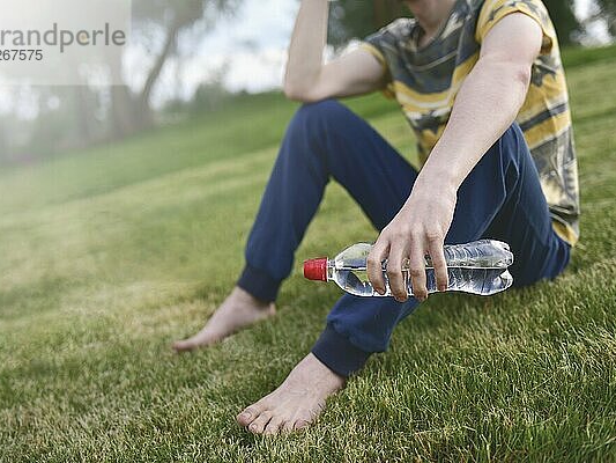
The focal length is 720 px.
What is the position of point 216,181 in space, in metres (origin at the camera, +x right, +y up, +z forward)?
(-0.78, 0.43, 6.18)

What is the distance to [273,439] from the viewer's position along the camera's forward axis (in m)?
1.10

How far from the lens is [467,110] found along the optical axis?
3.56ft

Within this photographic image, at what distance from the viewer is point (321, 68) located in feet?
5.51

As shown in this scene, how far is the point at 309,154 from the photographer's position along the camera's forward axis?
5.14ft

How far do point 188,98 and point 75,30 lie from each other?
23.6ft

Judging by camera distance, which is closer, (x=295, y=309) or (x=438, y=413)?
(x=438, y=413)

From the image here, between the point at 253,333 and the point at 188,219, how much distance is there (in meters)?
2.81

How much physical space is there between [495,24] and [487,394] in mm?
633

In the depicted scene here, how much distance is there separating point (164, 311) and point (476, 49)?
124 centimetres

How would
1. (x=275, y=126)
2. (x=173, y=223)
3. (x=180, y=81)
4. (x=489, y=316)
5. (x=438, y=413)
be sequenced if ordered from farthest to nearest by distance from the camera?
(x=180, y=81)
(x=275, y=126)
(x=173, y=223)
(x=489, y=316)
(x=438, y=413)

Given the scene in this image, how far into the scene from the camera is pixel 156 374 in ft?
5.04

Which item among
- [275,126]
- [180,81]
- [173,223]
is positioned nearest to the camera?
[173,223]

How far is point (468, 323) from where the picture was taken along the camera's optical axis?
1436mm

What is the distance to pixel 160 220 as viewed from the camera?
4.68 metres

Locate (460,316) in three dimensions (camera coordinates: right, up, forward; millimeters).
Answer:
(316, -176, 1493)

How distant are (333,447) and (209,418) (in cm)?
27

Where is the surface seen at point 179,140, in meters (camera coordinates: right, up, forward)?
(-1.89, 1.34, 10.62)

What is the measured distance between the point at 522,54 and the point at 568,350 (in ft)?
1.60

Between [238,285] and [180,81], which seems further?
[180,81]

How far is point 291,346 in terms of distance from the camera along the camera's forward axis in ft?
5.11

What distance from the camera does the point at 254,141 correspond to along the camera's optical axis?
8520 mm
